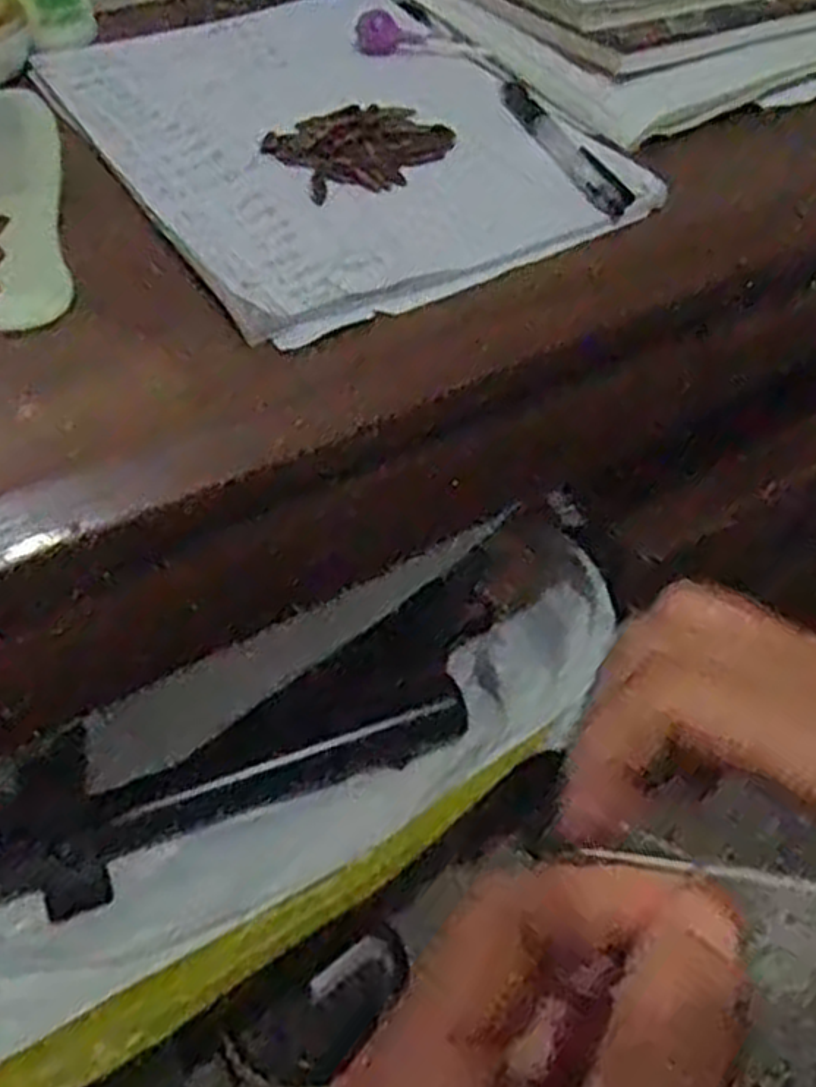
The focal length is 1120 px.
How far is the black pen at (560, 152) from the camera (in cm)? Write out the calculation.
Opposite edges: (501, 91), (626, 212)
Actual size parallel to the image plane ≈ 8.5 cm
Apparent size = √((626 - 501)² + (212 - 91)²) = 174 px
Depth = focal length × actual size / apparent size = 1120 × 8.5 / 174 = 54.7 cm
